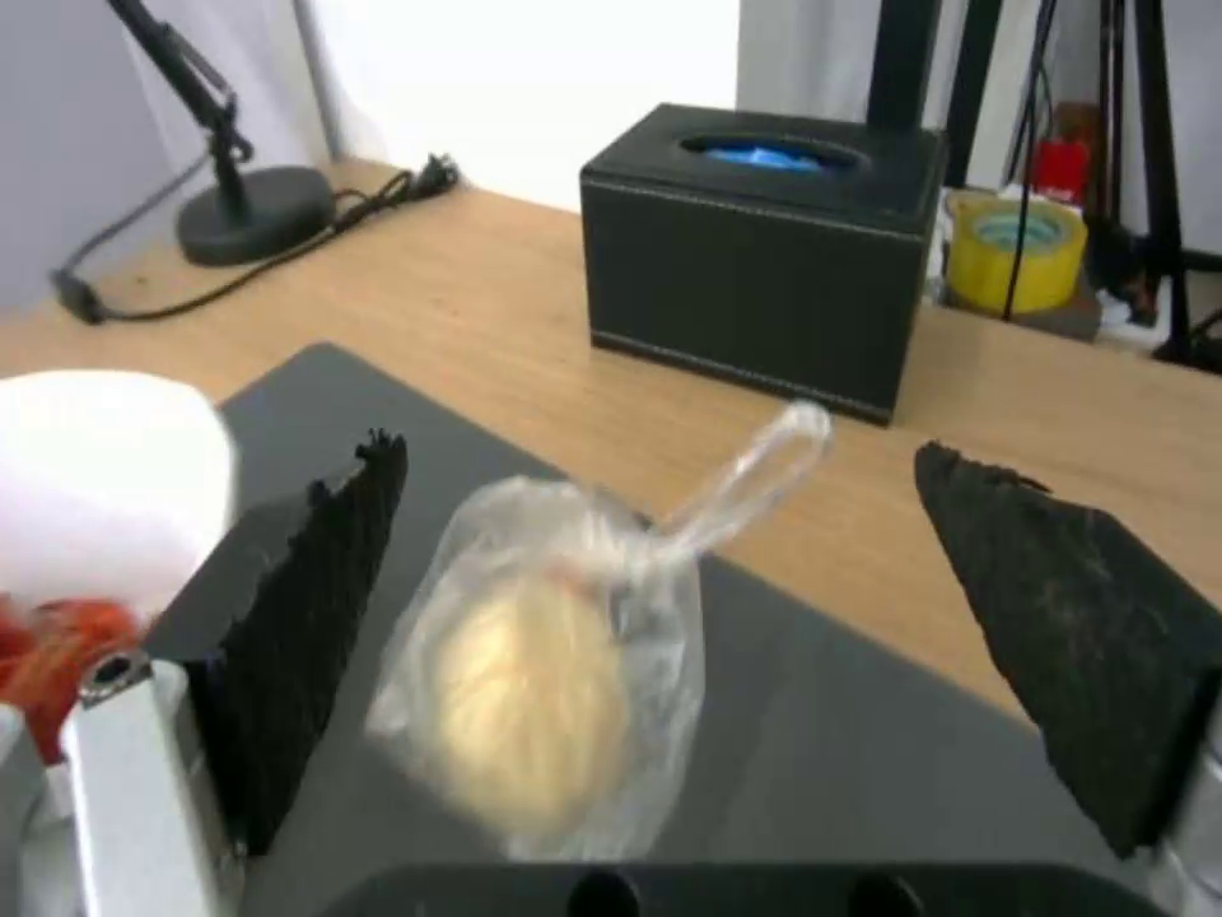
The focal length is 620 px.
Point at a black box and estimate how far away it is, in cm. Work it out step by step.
Position in the image: (765, 278)
Edge pixels: (583, 219), (923, 281)
Apparent size = sqrt((923 - 583)^2 + (281 - 219)^2) = 346 px
Actual size: about 19.7 cm
Distance = focal length * actual size / apparent size = 620 * 19.7 / 346 = 35.3 cm
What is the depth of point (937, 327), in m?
0.41
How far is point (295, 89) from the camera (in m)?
0.76
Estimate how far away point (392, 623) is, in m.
0.29
